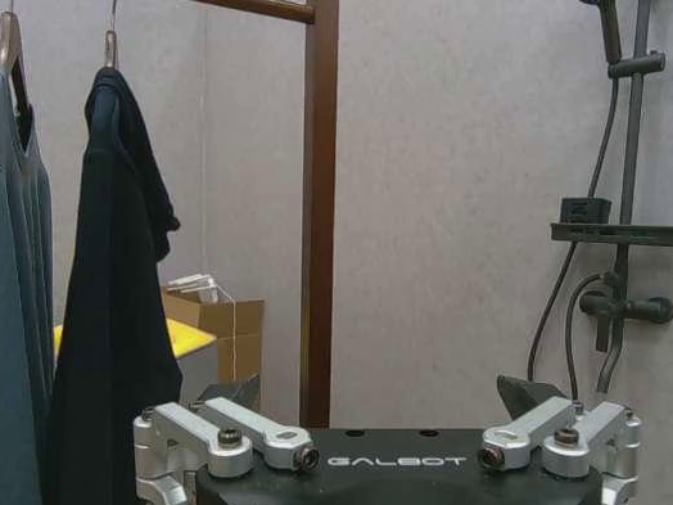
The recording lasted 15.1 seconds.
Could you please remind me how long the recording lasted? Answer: 15.1 seconds
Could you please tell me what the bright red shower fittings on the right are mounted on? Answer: The shower fittings are actually dark grey or black rather than red, and they are mounted by the pale wall.
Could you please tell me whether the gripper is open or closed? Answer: It is open.
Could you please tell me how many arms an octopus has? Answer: Eight arms
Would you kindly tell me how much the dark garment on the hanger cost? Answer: I'm sorry, but I can't tell the garment's price from a photo.
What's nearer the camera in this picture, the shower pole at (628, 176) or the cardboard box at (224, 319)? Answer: The shower pole.
